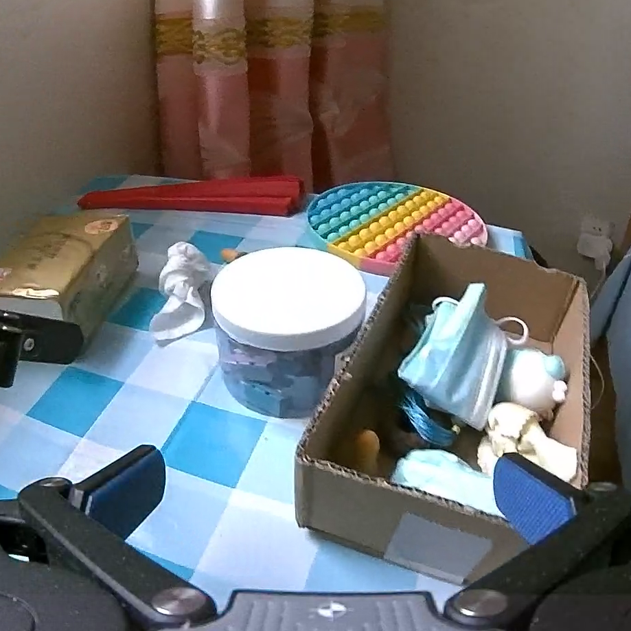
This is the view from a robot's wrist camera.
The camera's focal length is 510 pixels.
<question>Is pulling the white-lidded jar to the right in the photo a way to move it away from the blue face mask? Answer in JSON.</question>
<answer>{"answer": "no"}</answer>
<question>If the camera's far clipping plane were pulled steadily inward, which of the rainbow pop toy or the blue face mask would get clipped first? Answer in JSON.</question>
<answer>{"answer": "the rainbow pop toy"}</answer>
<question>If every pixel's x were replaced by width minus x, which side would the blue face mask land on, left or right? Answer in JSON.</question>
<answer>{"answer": "left"}</answer>
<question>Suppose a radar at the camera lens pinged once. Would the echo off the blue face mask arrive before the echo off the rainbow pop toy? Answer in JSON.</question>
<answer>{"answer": "yes"}</answer>
